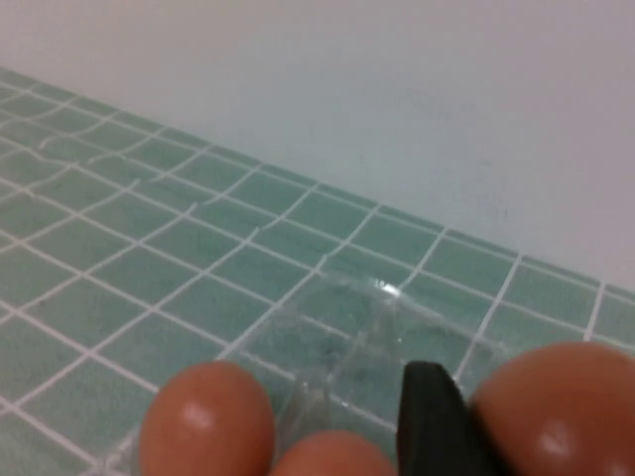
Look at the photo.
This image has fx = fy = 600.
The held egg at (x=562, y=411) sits 104mm from the camera.
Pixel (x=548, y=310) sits 329mm from the camera.
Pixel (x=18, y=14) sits 485mm from the camera.
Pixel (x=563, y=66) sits 301mm from the camera.
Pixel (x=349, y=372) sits 273mm from the camera.
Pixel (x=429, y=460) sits 84mm from the camera.
